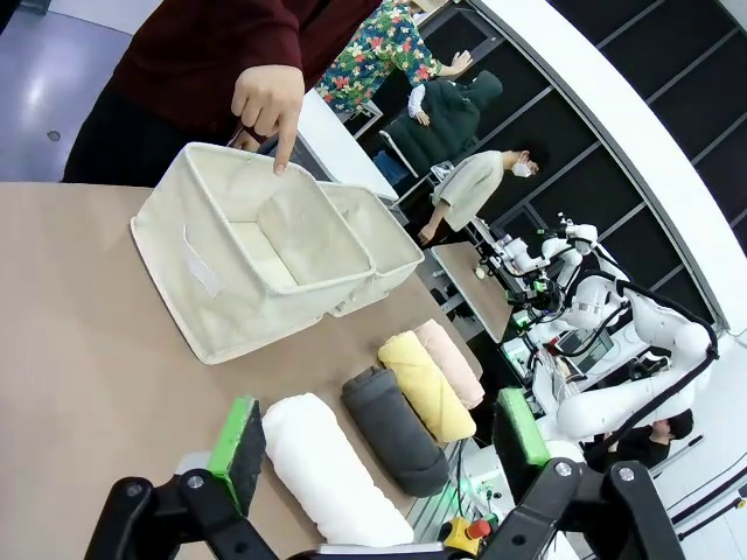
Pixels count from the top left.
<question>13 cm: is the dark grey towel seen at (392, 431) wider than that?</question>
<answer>no</answer>
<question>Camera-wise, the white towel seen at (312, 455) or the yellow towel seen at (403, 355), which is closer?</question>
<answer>the white towel</answer>
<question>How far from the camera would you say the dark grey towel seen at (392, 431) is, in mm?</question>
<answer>roughly 560 mm</answer>
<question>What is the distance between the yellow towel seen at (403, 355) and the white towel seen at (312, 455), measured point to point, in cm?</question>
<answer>roughly 35.3 cm</answer>
